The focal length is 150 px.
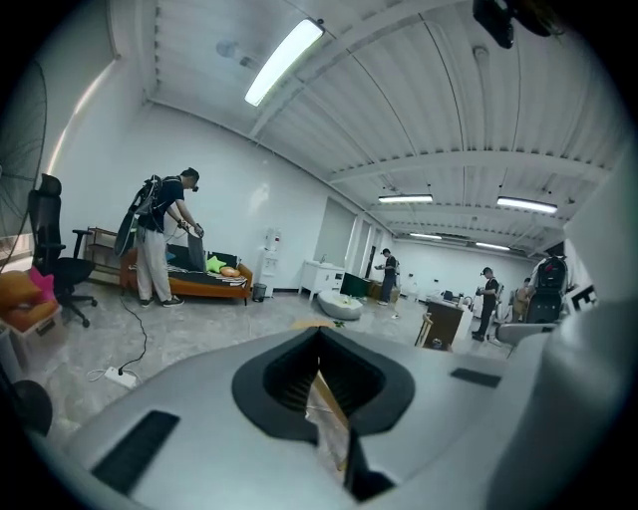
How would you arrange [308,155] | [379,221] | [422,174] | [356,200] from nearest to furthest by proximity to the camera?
[422,174] < [308,155] < [356,200] < [379,221]

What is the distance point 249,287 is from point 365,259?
422.9 centimetres

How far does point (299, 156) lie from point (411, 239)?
5015mm

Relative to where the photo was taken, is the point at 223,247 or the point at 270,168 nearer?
the point at 223,247

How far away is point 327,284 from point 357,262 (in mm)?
2038

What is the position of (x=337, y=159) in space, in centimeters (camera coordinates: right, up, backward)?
(37.2, 180.8, -261.0)

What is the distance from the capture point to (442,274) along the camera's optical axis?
4.430 metres

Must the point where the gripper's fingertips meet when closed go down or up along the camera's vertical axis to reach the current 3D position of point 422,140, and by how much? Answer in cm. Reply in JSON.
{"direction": "up", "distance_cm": 160.3}

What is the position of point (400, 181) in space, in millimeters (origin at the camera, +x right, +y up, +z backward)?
(1716, 1502, -2739)

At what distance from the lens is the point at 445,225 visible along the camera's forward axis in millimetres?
4083

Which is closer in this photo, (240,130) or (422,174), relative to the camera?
(240,130)

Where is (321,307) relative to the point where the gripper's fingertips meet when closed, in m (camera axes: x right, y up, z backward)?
(0.058, -1.006, -2.733)

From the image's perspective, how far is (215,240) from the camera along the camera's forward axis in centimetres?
212.5

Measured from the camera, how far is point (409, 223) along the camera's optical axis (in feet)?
16.098

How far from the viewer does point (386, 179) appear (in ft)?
9.298

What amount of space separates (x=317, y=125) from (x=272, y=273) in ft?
8.257

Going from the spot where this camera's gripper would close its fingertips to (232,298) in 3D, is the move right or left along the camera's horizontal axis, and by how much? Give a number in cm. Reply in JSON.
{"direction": "left", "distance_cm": 135.5}

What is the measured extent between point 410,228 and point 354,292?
10.319 feet

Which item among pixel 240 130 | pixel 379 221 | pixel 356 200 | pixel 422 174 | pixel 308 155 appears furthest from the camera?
pixel 379 221

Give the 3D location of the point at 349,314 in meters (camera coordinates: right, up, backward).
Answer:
(0.538, -1.051, -2.449)

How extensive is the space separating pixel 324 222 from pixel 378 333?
2.718 metres

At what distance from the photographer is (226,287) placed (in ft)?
5.740

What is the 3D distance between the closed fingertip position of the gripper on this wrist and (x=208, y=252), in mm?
2589

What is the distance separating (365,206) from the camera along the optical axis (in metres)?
4.333

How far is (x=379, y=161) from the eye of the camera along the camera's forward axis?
2277 mm

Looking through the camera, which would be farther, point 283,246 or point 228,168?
point 283,246

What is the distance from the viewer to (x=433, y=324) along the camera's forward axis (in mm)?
1573
